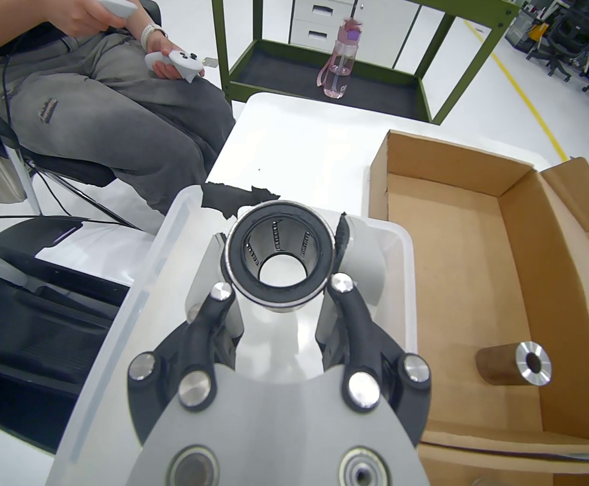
| 3D distance between the spot at pixel (532, 223) and the spot at pixel (470, 162) | 4 in |
| the spot at pixel (146, 189) ↔ the spot at pixel (466, 456) distance | 25 in |
| the spot at pixel (146, 189) observed depth | 19 in |
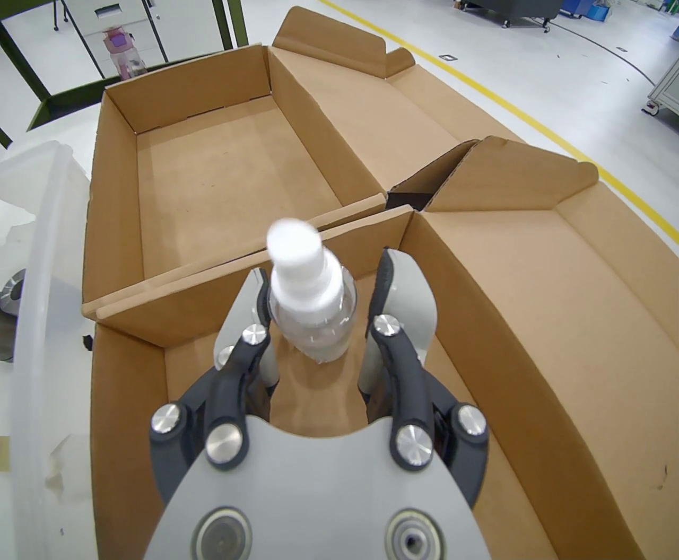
| 3D distance between the spot at pixel (344, 465) and the spot at pixel (450, 147) | 14 in |
| the spot at pixel (420, 210) ↔ the spot at pixel (446, 21) distance | 135 in |
| the spot at pixel (344, 465) observed depth | 2 in |
